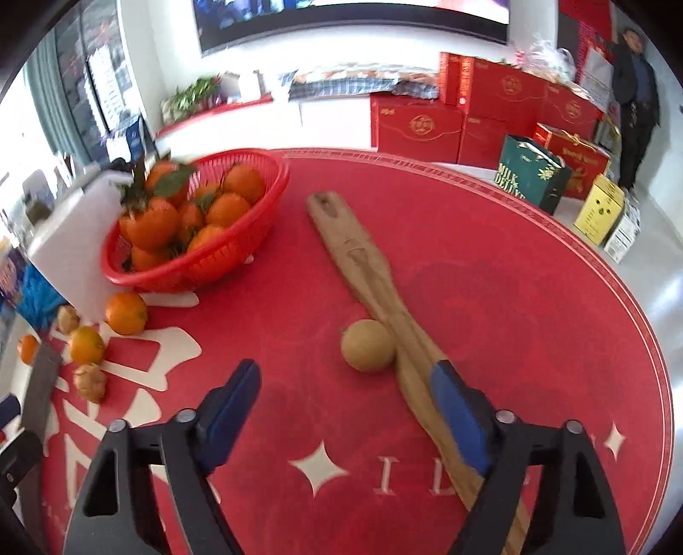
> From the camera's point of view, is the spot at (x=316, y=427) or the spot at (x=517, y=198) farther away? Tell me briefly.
The spot at (x=517, y=198).
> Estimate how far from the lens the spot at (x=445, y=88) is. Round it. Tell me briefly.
Roughly 90 cm from the viewpoint.
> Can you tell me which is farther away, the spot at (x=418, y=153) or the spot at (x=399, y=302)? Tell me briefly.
The farther one is the spot at (x=418, y=153).
